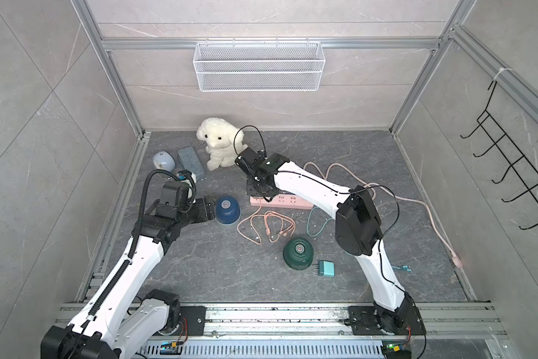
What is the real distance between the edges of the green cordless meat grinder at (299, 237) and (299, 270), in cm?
9.1
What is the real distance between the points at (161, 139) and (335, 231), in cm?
89.4
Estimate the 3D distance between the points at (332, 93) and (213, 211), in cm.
71.2
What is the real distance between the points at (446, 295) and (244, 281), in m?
0.602
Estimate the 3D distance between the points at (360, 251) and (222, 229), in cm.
49.6
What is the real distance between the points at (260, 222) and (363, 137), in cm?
62.7
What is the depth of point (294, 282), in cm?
82.1
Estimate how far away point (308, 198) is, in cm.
62.0
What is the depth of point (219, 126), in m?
0.958
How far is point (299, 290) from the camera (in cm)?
80.4
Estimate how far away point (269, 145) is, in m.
1.177
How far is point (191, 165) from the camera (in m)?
1.065
